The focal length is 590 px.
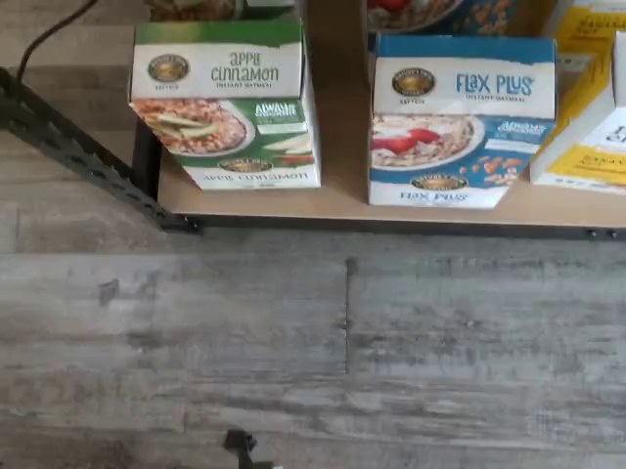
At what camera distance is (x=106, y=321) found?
2.259 feet

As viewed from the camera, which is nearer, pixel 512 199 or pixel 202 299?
pixel 512 199

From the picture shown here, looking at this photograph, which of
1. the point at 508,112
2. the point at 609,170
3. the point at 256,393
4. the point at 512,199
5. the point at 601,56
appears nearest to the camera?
the point at 508,112

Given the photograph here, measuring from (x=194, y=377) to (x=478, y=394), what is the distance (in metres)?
0.315

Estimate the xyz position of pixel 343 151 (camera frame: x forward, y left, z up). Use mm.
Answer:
(617, -24, 98)

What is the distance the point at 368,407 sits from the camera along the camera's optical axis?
646 mm

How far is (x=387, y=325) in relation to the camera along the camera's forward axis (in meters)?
0.660

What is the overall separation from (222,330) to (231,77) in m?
0.337

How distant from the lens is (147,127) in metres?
0.588

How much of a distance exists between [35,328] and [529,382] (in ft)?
1.847

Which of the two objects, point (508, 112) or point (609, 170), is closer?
point (508, 112)

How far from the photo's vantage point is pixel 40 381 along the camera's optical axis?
0.683 meters

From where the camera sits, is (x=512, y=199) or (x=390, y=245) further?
(x=390, y=245)

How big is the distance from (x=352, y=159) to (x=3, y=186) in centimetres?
44.0

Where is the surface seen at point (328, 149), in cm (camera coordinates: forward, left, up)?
(61.8, -0.7, 10.1)

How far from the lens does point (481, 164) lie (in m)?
0.479

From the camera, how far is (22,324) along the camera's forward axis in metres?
0.697

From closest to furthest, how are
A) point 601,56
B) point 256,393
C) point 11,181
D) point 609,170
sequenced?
1. point 601,56
2. point 609,170
3. point 256,393
4. point 11,181

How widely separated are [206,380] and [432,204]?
0.319 meters

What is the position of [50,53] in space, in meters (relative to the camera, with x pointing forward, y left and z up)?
(0.767, 0.350, 0.248)

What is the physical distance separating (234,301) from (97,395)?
0.613ft

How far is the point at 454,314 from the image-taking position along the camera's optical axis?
65.6 cm

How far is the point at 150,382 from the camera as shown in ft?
2.205
